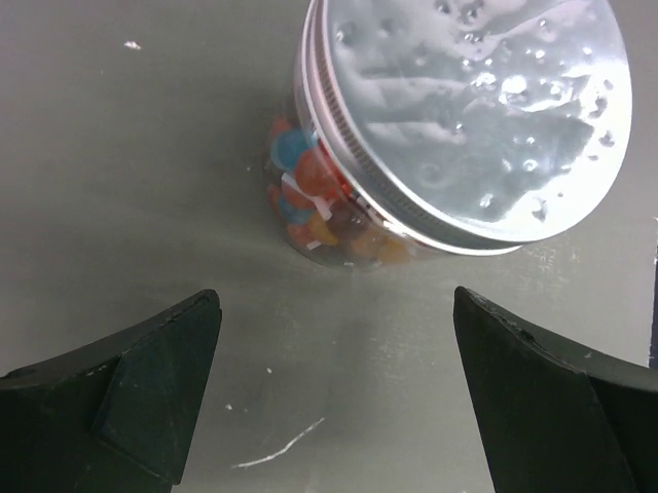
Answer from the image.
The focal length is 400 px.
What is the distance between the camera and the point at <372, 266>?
about 18.5 centimeters
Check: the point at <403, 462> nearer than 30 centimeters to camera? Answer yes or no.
yes
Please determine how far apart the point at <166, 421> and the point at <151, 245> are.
about 8.0 centimeters
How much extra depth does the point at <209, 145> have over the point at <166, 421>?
about 7.0 centimeters
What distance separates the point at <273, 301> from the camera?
about 17.3 centimeters
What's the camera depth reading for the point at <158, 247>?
about 16.2 centimeters
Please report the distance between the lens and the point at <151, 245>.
about 16.1 centimeters
